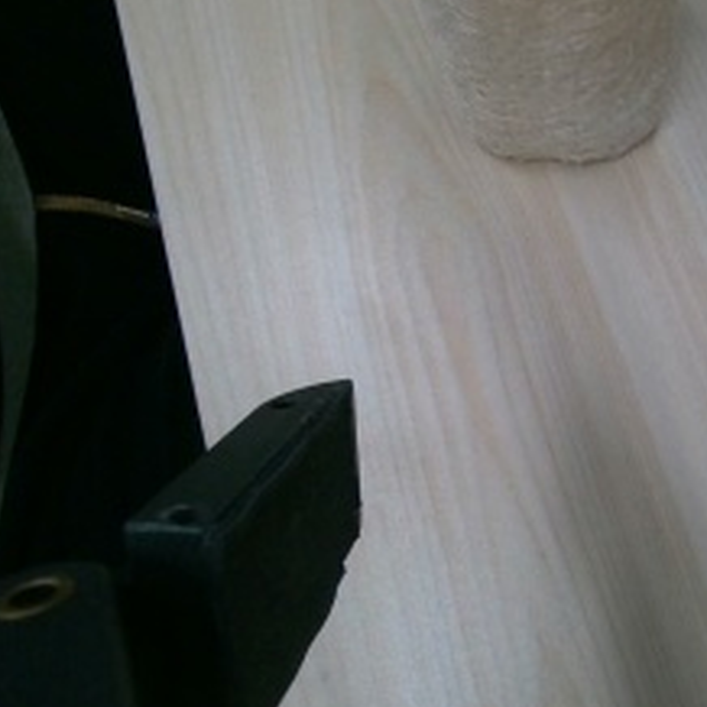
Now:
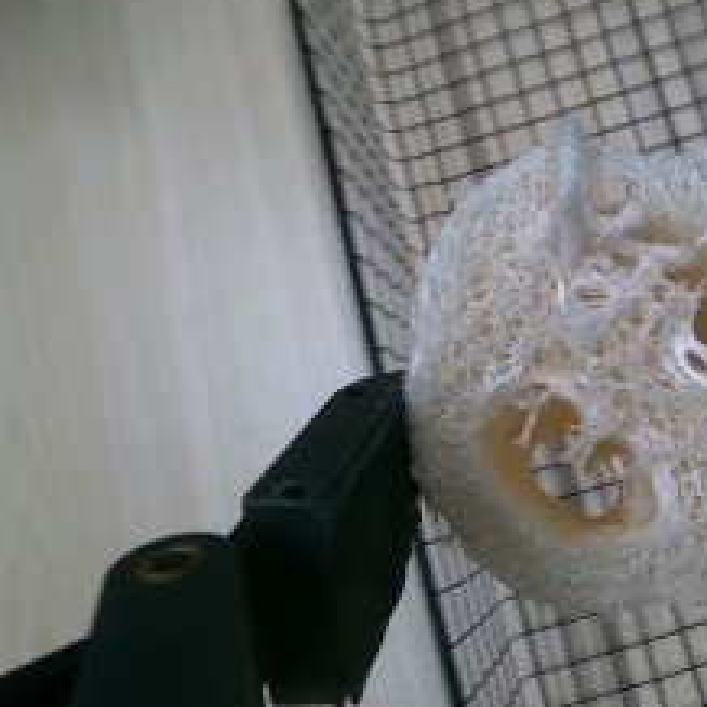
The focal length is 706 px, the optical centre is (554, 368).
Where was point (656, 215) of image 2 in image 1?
out of view
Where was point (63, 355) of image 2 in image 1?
out of view
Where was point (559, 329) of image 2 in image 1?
out of view
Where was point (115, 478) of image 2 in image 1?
out of view
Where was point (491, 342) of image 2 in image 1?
out of view
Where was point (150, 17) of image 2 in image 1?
out of view
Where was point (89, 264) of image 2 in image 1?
out of view
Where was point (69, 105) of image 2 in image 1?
out of view
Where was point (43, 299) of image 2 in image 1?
out of view
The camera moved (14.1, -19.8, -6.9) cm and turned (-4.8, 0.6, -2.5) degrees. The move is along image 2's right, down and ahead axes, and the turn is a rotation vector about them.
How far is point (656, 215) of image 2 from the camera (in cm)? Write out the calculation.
Same point in image 1: out of view, so can't triangulate
Depth: about 7.3 cm
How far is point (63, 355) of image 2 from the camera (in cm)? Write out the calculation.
Same point in image 1: out of view, so can't triangulate
Depth: about 27.9 cm
